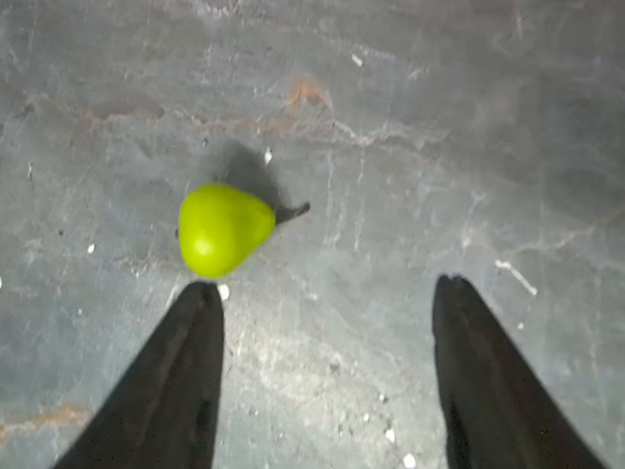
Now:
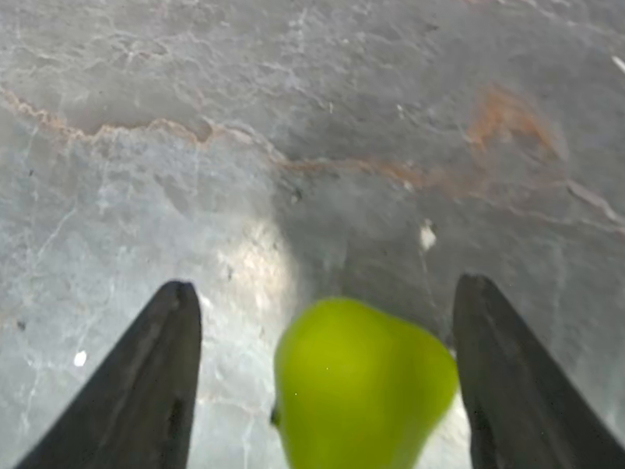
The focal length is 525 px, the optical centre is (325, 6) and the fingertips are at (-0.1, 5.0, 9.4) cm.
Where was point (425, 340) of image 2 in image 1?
[259, 203]
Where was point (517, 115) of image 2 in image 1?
[309, 88]
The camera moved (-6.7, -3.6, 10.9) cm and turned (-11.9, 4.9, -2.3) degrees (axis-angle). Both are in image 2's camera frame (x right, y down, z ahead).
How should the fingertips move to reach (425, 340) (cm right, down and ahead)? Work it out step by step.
Same point in image 1: (259, 203)
Lens distortion: small
With the camera's turn undone = (259, 203) rotated by (11.9, -4.9, 2.3) degrees = (212, 84)
Parallax in y = 84 - 340 = -256 px
Pixels from centre = 84 - 6 = 78 px
Depth = (focal length * move down - pixels from centre * move ahead) / parallax = (525 * (-3.6) - 78 * 10.9) / (-256) = (-1890 - 850.2) / (-256) = -2740.2 / (-256) = 10.7 cm
Right of the camera ~ 2.1 cm
Down from the camera ~ 6.4 cm
Offset = (right, down, depth) - fingertips = (2.1, 6.4, 10.7) - (-0.1, 5.0, 9.4) = (2.2, 1.4, 1.3) cm
Between the fingers? maybe
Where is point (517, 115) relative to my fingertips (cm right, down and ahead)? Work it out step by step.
Same point in image 1: (309, 88)
Lens distortion: small
With the camera's turn undone = (309, 88) rotated by (11.9, -4.9, 2.3) degrees = (263, -23)
Parallax in x = 263 - 517 = -254 px
Pixels from centre = 263 - 325 = -62 px
Depth = (focal length * move right - pixels from centre * move ahead) / parallax = (525 * (-6.7) - (-62) * 10.9) / (-254) = (-3517.5 - (-675.8)) / (-254) = -2841.7 / (-254) = 11.2 cm
Right of the camera = (x - centre x) * depth / focal length = (517 - 325) * 11.2 / 525 = 4.1 cm
Down from the camera = (y - centre y) * depth / focal length = (115 - 6) * 11.2 / 525 = 2.3 cm
Offset = (right, down, depth) - fingertips = (4.1, 2.3, 11.2) - (-0.1, 5.0, 9.4) = (4.2, -2.7, 1.8) cm
Between the fingers? no
